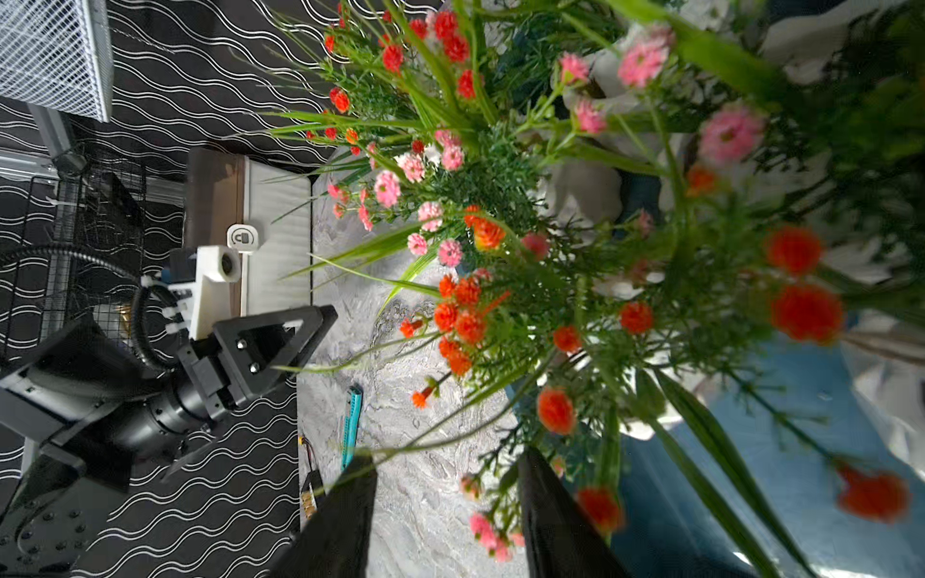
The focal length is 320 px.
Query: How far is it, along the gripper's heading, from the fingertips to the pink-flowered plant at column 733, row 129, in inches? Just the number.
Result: 0.7
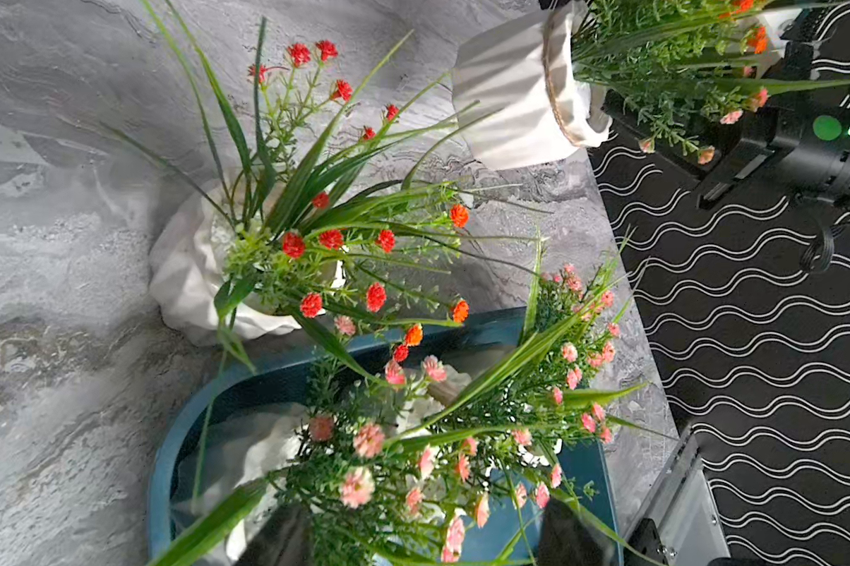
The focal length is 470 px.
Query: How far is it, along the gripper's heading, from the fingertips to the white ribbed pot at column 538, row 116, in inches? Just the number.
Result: 10.1
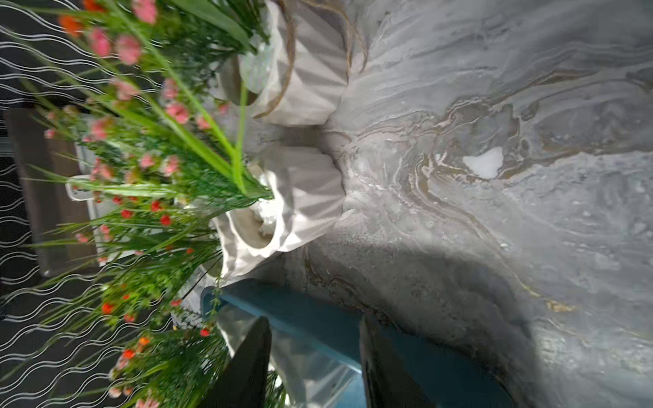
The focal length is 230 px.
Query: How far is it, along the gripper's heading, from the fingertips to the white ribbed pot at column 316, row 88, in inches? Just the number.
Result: 5.2
